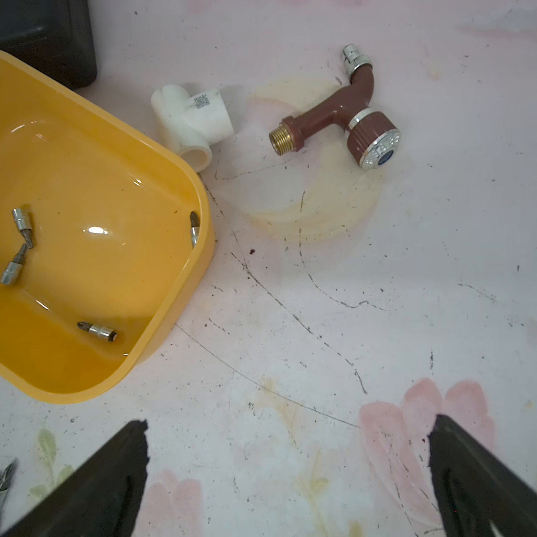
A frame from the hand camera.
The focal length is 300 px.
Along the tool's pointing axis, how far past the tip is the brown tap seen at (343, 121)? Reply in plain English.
The axial distance from the jaws to the brown tap seen at (343, 121) is 21.5 cm.
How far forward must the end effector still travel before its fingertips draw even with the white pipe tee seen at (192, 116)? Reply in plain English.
Ignoring sideways offset, the white pipe tee seen at (192, 116) is ahead of the fingertips along the tool axis by 19.9 cm.
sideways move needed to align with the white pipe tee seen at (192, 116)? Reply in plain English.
Compared with the fingertips, the white pipe tee seen at (192, 116) sits off to the side by 7.7 cm to the left.
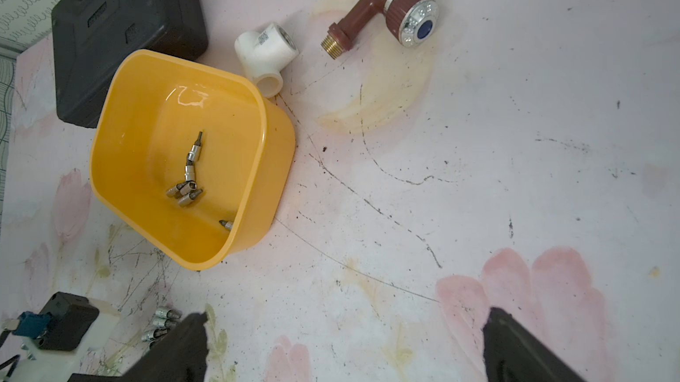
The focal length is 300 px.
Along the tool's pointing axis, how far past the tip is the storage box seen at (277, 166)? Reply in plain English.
The axial distance from the jaws to the storage box is 17.3 cm.
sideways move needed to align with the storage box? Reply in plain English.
Compared with the fingertips, the storage box sits off to the side by 6.0 cm to the left.
